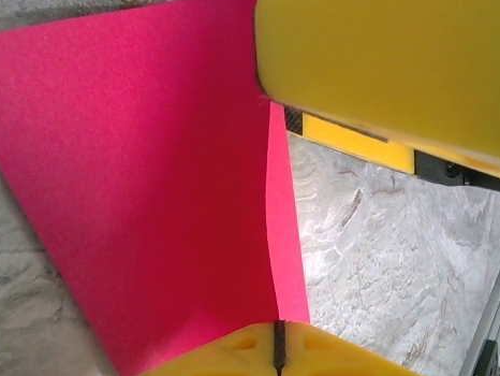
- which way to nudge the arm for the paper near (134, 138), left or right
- Left
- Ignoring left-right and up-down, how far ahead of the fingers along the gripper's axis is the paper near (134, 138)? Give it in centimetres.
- Approx. 1.7 centimetres
